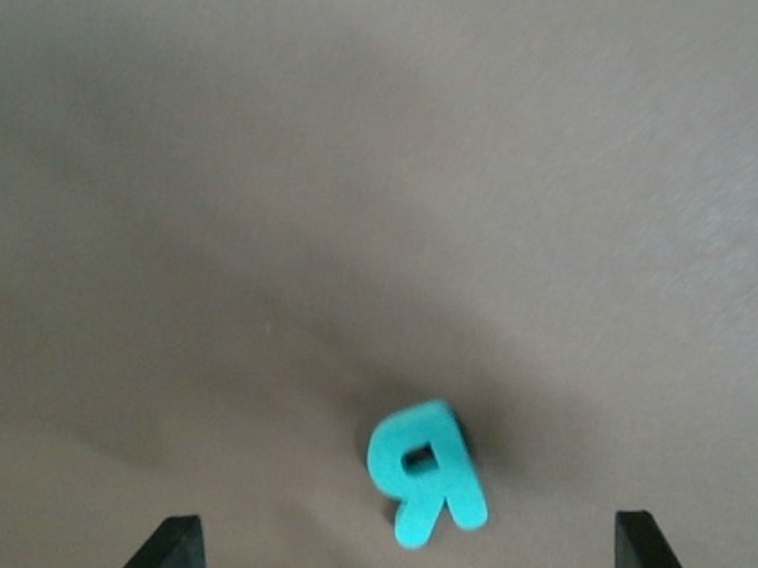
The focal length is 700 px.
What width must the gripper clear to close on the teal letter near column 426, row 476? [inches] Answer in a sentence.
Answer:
The teal letter near column 426, row 476 is approximately 1.0 inches in width.
